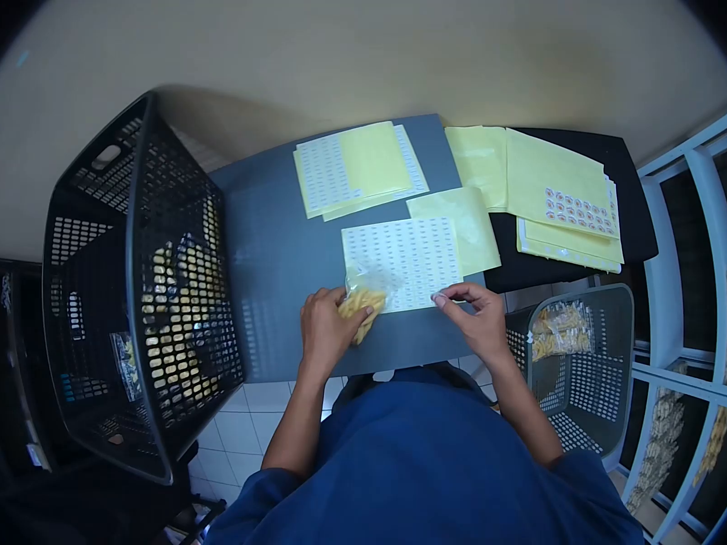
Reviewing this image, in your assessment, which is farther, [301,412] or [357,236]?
[357,236]

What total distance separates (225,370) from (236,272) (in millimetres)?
203

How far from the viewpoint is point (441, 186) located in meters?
0.499

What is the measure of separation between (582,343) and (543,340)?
0.170 metres

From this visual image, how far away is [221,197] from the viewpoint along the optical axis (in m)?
0.557

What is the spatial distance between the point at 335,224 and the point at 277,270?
0.474 feet

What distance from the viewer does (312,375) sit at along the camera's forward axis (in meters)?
0.368

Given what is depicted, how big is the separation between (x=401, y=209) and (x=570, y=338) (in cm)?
77.1

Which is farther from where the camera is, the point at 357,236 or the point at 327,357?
the point at 357,236

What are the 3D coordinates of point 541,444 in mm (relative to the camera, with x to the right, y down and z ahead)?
(257, 242, 283)

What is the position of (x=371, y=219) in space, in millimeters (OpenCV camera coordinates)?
(16, -99, 513)

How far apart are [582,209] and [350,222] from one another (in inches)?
21.89

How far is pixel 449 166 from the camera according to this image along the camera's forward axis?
500 millimetres

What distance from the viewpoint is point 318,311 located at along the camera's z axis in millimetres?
396

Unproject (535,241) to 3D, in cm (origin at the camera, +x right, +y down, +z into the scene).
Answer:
(36.8, -7.2, 51.5)

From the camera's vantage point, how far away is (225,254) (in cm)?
53.8

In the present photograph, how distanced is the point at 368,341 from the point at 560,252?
457 mm

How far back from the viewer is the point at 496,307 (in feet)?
1.115

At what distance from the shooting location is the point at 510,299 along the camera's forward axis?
1311mm

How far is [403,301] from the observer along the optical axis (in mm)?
494
